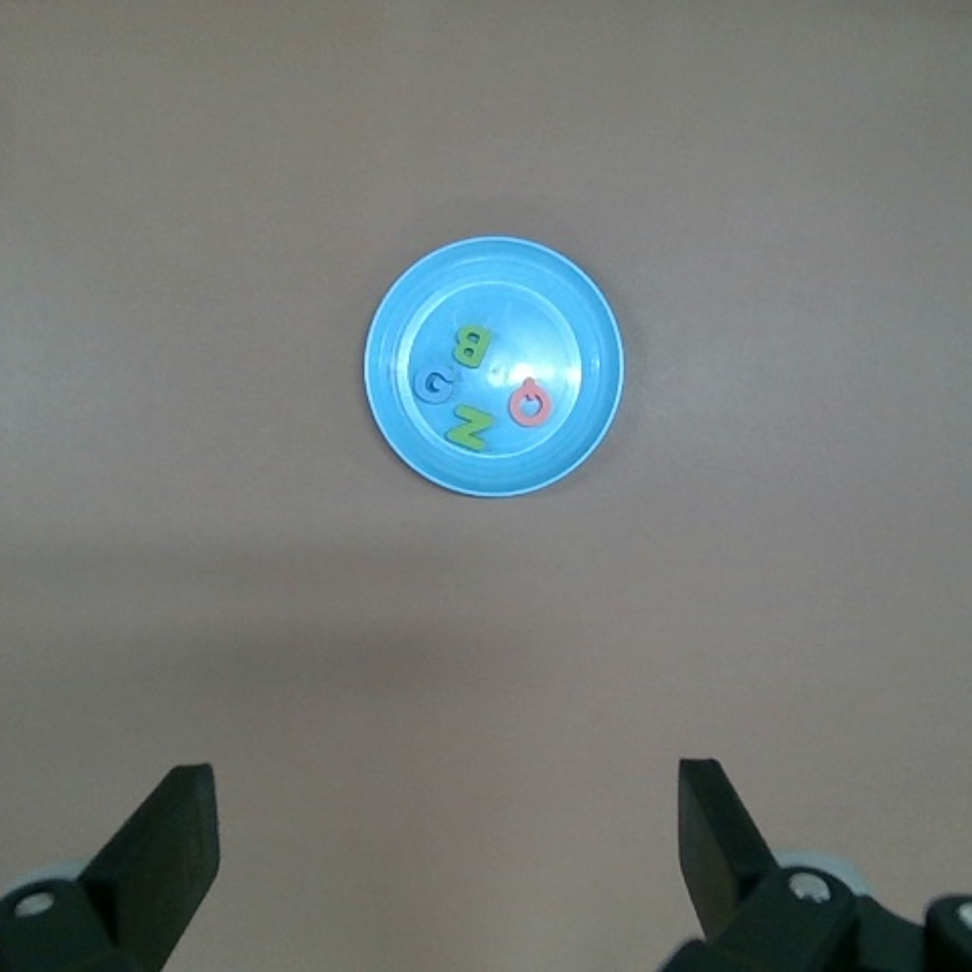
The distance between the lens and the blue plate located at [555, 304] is 61.2 centimeters.
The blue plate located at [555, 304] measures 20.1 centimeters across.
